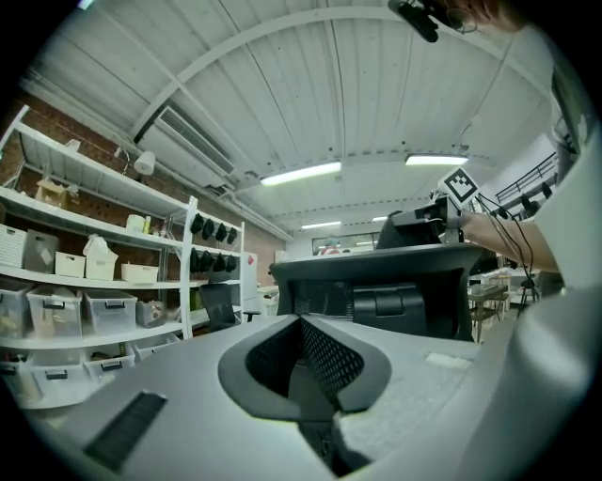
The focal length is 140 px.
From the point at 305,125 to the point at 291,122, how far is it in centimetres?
19.0

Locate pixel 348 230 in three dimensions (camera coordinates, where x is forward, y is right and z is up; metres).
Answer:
(5.533, 1.976, 0.442)

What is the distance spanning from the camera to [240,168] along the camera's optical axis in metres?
2.304

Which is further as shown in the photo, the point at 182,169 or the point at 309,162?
the point at 309,162

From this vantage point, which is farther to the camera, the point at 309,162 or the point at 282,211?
the point at 282,211

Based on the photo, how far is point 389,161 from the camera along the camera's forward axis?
6.364 feet

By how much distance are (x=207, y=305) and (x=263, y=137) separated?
2254 millimetres

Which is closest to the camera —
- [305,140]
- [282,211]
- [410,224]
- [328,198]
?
[410,224]

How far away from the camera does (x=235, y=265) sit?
1.985 metres

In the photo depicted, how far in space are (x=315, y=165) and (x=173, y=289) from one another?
2.593 metres

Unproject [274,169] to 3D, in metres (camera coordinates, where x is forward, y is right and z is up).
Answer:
(2.419, -0.459, 1.322)

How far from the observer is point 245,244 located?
11.643ft

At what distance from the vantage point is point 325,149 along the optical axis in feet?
6.570

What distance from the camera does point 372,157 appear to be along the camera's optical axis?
202.7 cm

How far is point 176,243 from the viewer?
3.980 ft

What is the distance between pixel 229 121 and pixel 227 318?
8.141 ft

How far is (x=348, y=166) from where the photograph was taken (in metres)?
2.106
